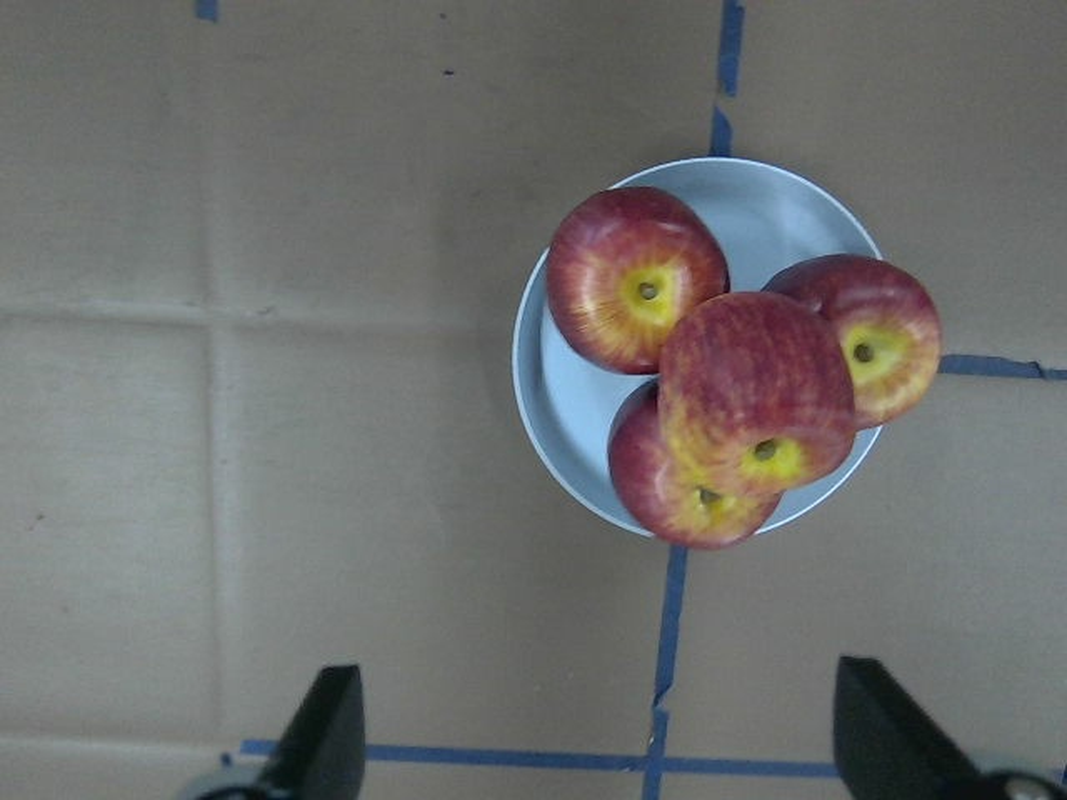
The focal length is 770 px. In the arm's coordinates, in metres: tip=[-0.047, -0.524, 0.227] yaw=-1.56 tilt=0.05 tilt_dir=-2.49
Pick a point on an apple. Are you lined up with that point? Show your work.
Apple: at (636, 259)
Where the gripper would land: (551, 459)
Gap right in the image ≈ 0.033 m
Gap up in the image ≈ 0.092 m
Image right, in the arm's axes = (cos(yaw), sin(yaw)) = (cos(-1.56), sin(-1.56)) = (0.011, -1.000)
Image up, in the arm's axes = (-sin(yaw), cos(yaw)) = (1.000, 0.011)
Move = gap right × image right + gap up × image up = 0.033 × (0.011, -1.000) + 0.092 × (1.000, 0.011) = (0.092, -0.032) m
New position = tip + move = (-0.047, -0.524) + (0.092, -0.032) = (0.045, -0.556) m
Distance to move = √(0.092² + (-0.032)²) = 0.097 m
Lined up (within 0.02 m)? 0.097 ≥ 0.02, so no
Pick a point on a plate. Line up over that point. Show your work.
Plate: at (772, 220)
Where the gripper would land: (551, 459)
Gap right in the image ≈ 0.107 m
Gap up in the image ≈ 0.110 m
Image right, in the arm's axes = (cos(yaw), sin(yaw)) = (cos(-1.56), sin(-1.56)) = (0.011, -1.000)
Image up, in the arm's axes = (-sin(yaw), cos(yaw)) = (1.000, 0.011)
Move = gap right × image right + gap up × image up = 0.107 × (0.011, -1.000) + 0.110 × (1.000, 0.011) = (0.111, -0.106) m
New position = tip + move = (-0.047, -0.524) + (0.111, -0.106) = (0.064, -0.630) m
Distance to move = √(0.111² + (-0.106)²) = 0.153 m
Lined up already (within 0.02 m)? 0.153 ≥ 0.02, so no
